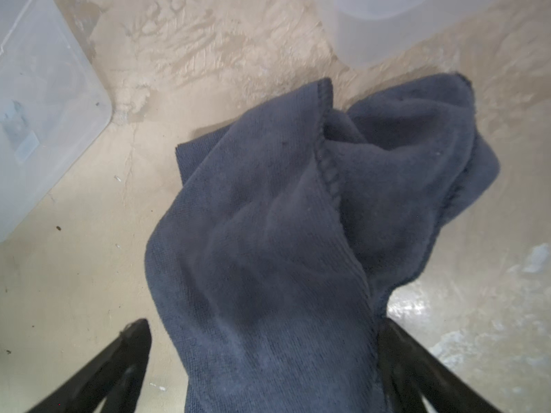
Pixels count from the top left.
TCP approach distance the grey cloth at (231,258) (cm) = 3.2
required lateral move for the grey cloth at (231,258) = left
